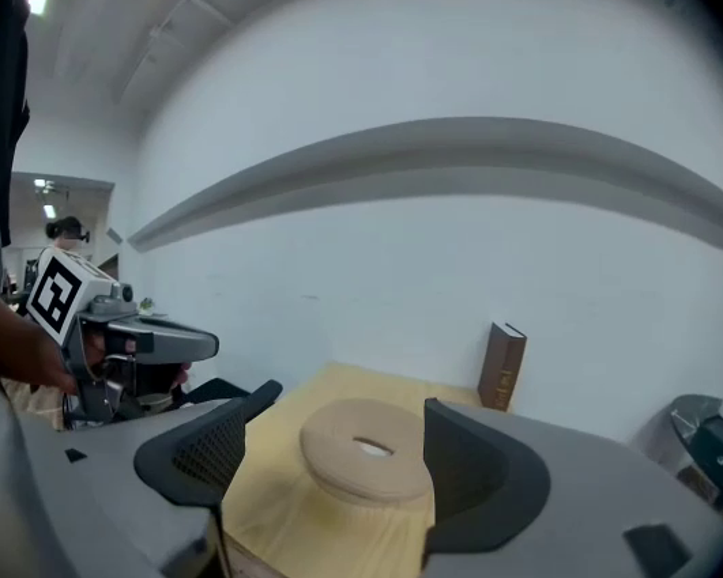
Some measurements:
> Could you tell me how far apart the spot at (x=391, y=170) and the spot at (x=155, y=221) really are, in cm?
148.9 centimeters
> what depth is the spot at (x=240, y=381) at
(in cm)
93.1 centimeters from the camera.
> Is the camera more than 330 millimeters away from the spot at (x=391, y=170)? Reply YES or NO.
YES.
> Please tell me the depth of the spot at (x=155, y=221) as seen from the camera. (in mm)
Estimated at 950 millimeters.
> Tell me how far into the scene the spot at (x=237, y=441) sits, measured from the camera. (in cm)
It's 6.5 centimeters away.
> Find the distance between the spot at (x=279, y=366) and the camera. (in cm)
Estimated at 83.2 centimeters.
